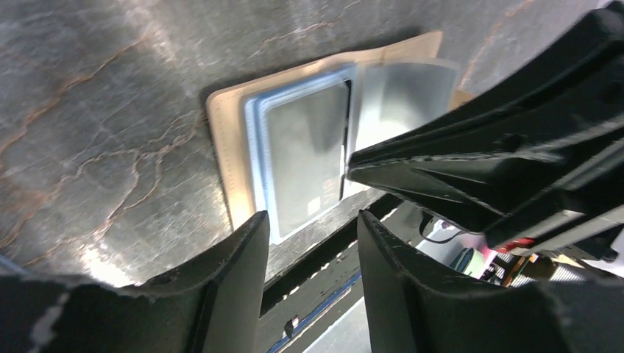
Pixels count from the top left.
(1) Work out how far pixel (x=566, y=20) is from the camera's viewpoint. No need to be exact.
Solution: 38 centimeters
(2) Who's farther from the camera here, pixel (x=204, y=179) or pixel (x=396, y=264)?
Solution: pixel (x=204, y=179)
(3) Which is at less depth: pixel (x=472, y=201) or pixel (x=431, y=107)?
Solution: pixel (x=472, y=201)
(4) Please tell me the depth of pixel (x=101, y=85) as seen from the camera. No need to be exact.
Solution: 10 centimeters
(5) Judge whether pixel (x=112, y=58) lies more than 20 centimeters away from the camera.
Solution: nope
